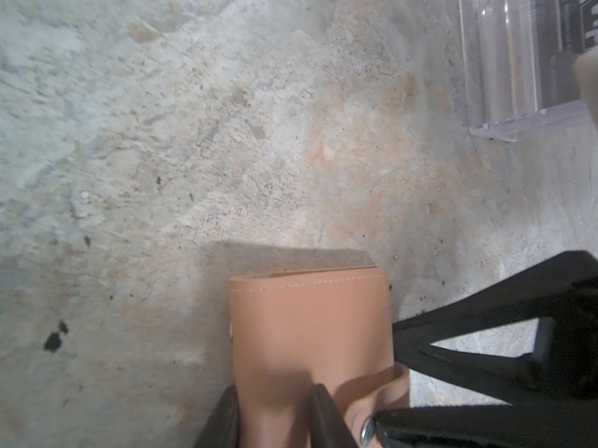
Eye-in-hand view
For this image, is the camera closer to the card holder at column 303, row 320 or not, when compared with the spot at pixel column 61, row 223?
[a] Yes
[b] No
b
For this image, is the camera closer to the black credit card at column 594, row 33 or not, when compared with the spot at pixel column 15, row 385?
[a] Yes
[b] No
b
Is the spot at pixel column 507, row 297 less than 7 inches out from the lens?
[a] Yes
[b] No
a
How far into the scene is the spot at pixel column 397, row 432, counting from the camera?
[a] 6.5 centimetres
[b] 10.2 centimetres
b
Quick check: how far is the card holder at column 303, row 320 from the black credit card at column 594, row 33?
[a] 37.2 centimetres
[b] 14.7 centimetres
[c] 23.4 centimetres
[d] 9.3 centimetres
c
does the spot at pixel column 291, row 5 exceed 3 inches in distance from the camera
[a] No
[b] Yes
b
